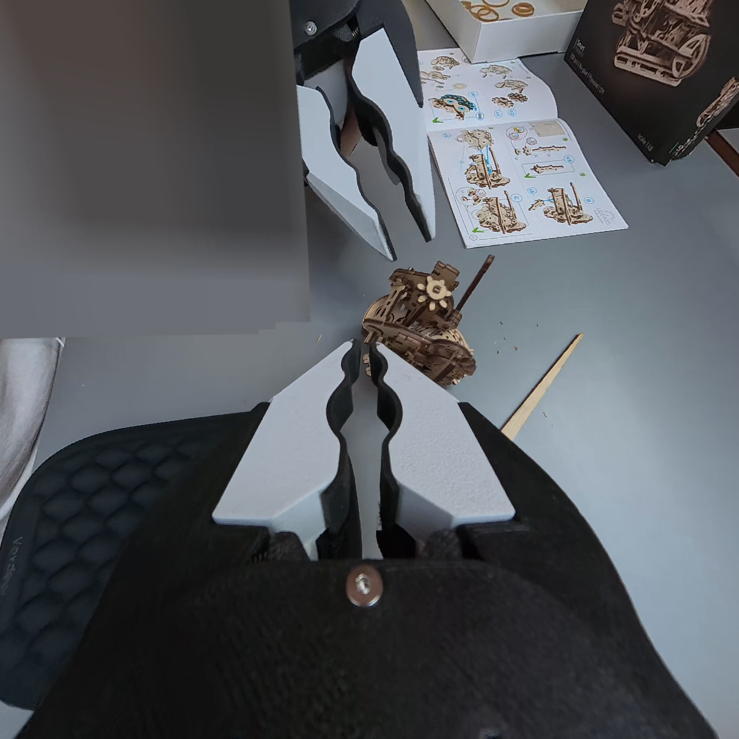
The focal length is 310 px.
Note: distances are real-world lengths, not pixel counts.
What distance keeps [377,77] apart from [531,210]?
0.579 feet

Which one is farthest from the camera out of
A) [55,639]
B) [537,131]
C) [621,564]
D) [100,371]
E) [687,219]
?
[537,131]

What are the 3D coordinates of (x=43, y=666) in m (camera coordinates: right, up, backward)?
(-0.144, -0.131, -0.137)

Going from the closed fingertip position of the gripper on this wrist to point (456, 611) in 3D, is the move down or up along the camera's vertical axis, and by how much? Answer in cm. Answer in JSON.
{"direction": "down", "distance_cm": 5.0}

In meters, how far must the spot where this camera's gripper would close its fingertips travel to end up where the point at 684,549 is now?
0.210

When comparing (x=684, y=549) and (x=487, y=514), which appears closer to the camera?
(x=487, y=514)

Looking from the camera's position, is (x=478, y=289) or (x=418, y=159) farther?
(x=478, y=289)

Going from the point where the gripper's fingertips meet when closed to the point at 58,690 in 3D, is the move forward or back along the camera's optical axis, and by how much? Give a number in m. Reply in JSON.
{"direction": "back", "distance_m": 0.110}

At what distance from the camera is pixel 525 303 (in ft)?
0.770

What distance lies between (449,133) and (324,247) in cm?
18.2

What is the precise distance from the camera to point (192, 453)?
0.569 feet

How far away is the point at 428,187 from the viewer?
0.173 m

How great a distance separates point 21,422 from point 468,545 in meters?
0.263

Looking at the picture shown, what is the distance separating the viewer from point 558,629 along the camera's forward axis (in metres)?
0.045

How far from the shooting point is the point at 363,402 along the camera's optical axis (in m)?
0.205

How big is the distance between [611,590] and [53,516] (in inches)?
9.24

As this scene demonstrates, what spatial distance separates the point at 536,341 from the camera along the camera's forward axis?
22.2cm

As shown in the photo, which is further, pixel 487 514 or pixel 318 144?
pixel 318 144

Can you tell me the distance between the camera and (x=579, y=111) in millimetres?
325

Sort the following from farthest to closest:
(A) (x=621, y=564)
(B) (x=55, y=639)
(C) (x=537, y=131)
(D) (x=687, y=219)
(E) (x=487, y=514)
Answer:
1. (C) (x=537, y=131)
2. (D) (x=687, y=219)
3. (A) (x=621, y=564)
4. (B) (x=55, y=639)
5. (E) (x=487, y=514)

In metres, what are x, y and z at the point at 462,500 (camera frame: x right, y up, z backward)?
(0.020, -0.028, -0.067)

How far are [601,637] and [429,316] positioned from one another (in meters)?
0.128

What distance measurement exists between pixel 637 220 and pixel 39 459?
47.5 cm

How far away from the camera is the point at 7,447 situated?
179mm

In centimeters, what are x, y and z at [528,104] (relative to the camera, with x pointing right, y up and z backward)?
(16.4, 27.4, -32.0)

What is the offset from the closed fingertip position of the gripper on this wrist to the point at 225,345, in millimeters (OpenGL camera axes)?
(-101, 4, -68)

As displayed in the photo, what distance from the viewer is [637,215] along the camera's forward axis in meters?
0.268
